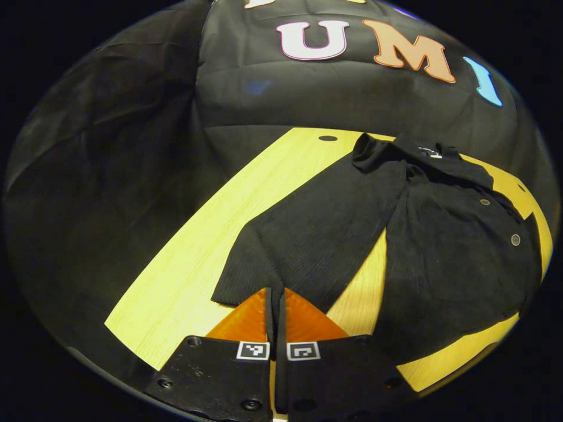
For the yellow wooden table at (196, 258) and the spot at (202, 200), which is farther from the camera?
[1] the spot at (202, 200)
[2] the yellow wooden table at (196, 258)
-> 1
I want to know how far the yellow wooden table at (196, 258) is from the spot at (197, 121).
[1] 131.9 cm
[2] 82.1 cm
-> 2
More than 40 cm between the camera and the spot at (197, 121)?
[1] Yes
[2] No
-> 1
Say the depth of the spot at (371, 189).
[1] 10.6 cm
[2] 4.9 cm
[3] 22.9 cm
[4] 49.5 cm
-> 3
